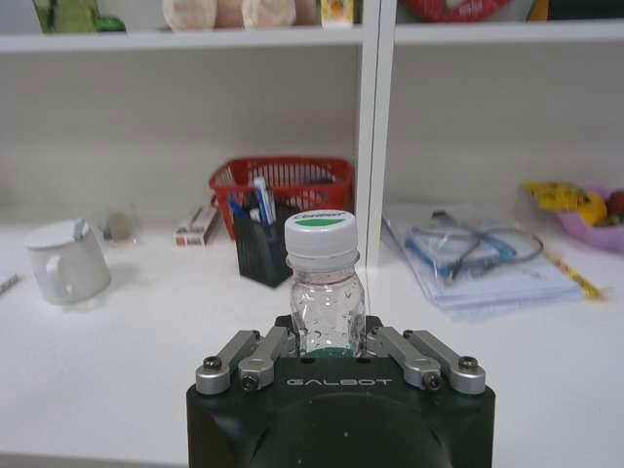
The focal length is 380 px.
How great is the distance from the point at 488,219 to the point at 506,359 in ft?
1.088

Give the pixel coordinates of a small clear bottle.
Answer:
[325,292]

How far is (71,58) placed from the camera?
0.713m

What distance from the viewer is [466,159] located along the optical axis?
754mm

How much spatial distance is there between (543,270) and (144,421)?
22.36 inches

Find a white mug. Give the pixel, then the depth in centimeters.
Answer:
[64,263], 51.5 centimeters

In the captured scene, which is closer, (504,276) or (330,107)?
(504,276)

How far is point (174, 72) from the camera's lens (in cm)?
71.4

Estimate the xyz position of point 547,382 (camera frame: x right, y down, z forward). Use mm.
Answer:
(256, 155, 405)

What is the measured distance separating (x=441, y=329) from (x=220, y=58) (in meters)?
0.593

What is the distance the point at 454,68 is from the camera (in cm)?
67.8

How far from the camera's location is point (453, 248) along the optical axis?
58.0cm

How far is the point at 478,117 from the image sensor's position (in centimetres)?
71.4

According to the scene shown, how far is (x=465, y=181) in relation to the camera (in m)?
0.776

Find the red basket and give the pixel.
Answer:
(283, 183)

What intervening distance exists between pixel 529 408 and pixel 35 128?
0.977 meters

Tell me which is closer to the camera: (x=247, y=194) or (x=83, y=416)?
(x=83, y=416)

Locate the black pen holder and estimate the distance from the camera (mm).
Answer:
[258,255], 550 mm

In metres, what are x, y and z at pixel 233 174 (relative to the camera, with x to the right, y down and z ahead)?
(-0.148, -0.127, 0.757)

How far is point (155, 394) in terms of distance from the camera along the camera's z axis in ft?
1.316

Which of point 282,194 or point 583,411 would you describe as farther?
point 282,194
